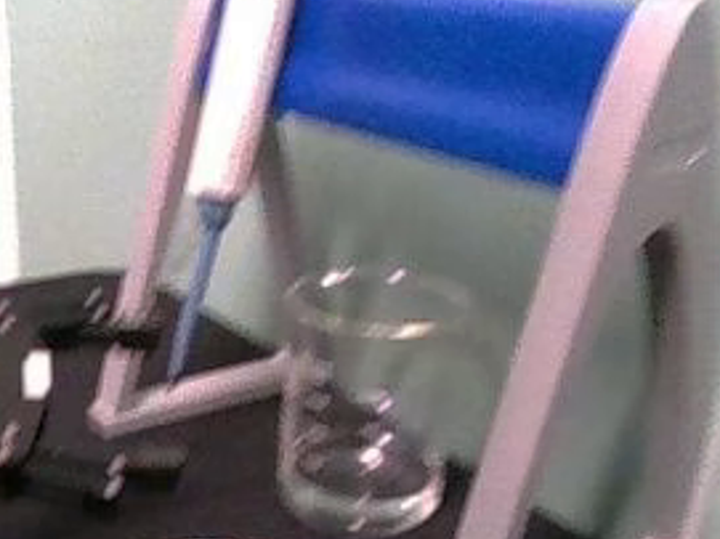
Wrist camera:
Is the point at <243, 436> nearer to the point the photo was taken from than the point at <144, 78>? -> Yes
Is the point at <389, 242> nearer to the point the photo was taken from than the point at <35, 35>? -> Yes
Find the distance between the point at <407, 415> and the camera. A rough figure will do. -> About 52 centimetres.
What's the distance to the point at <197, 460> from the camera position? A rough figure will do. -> It's 59 centimetres away.
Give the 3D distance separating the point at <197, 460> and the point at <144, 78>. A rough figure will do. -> 38 centimetres or so.
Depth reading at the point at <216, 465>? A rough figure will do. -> Somewhere near 59 centimetres.
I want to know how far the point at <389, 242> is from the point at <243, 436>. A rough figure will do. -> Approximately 15 centimetres.
